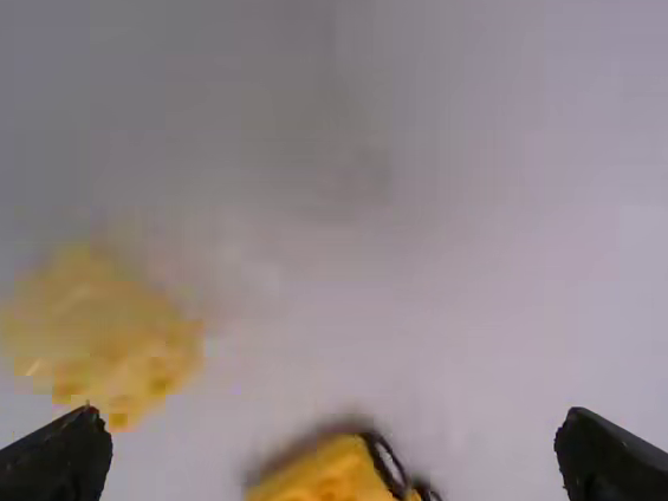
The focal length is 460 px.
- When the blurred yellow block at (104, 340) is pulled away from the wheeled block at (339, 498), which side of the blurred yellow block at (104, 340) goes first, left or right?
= left
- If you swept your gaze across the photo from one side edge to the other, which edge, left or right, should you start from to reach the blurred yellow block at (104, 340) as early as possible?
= left
